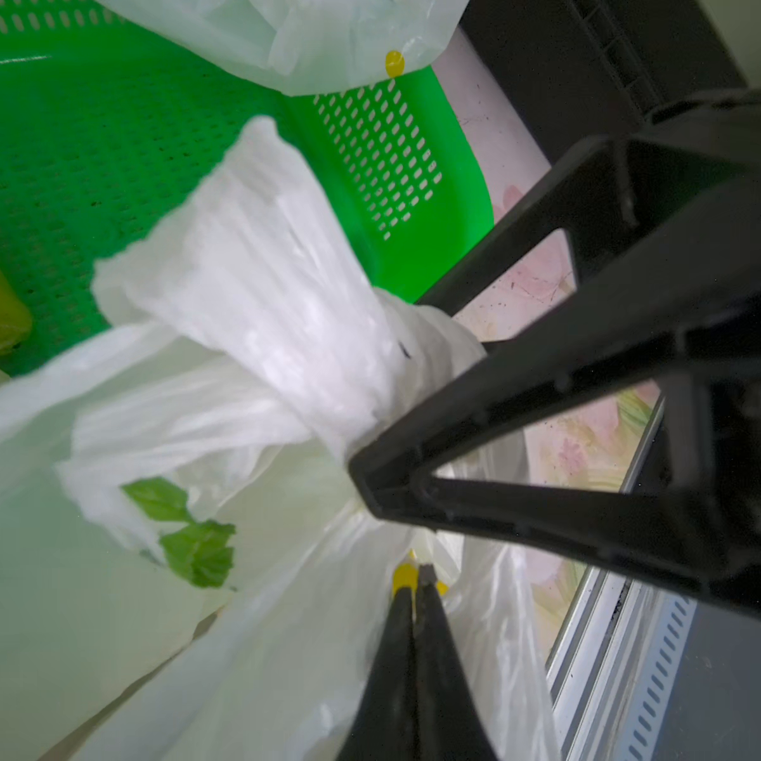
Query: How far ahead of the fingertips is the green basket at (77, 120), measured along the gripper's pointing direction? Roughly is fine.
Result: 22 centimeters
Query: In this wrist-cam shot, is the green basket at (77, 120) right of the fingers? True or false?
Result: False
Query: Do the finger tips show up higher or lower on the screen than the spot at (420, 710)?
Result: Higher
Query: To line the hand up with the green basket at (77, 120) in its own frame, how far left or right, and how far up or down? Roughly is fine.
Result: 19 centimeters left, 10 centimeters up
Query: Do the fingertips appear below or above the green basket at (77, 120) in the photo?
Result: Below
